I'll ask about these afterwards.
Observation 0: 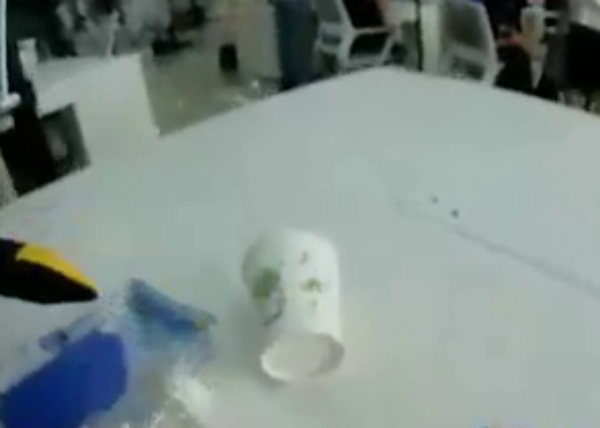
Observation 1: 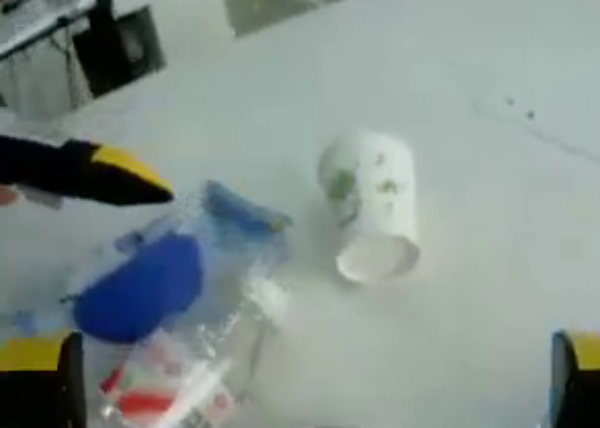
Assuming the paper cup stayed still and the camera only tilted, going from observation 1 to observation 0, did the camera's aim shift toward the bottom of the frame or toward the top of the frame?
toward the top of the frame
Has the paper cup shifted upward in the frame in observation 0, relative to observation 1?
no
